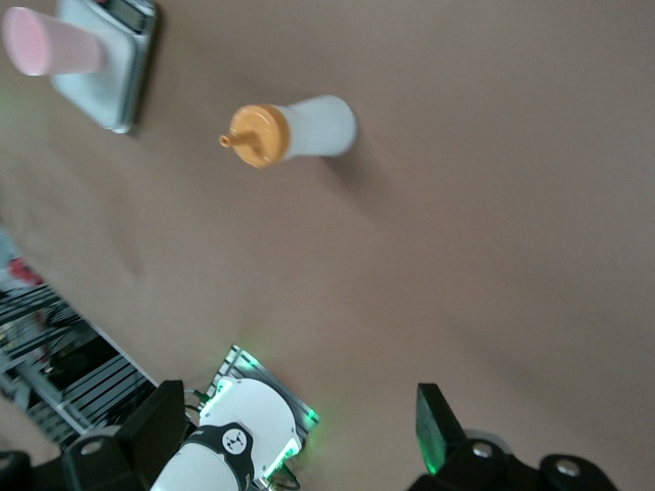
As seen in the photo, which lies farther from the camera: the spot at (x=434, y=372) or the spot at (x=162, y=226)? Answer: The spot at (x=162, y=226).
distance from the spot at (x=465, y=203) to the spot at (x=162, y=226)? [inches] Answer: ~19.6 inches.
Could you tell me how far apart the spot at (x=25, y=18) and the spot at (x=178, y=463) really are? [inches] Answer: ~24.0 inches.
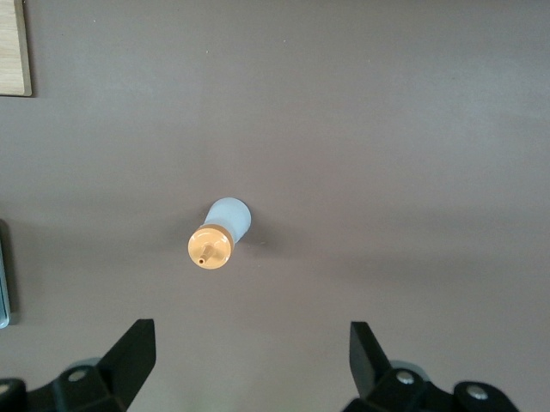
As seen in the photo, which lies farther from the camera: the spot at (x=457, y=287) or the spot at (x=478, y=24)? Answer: The spot at (x=457, y=287).
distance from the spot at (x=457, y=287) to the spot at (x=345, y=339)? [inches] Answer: ~8.6 inches.
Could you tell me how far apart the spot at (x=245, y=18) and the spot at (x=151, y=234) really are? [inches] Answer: ~14.9 inches.
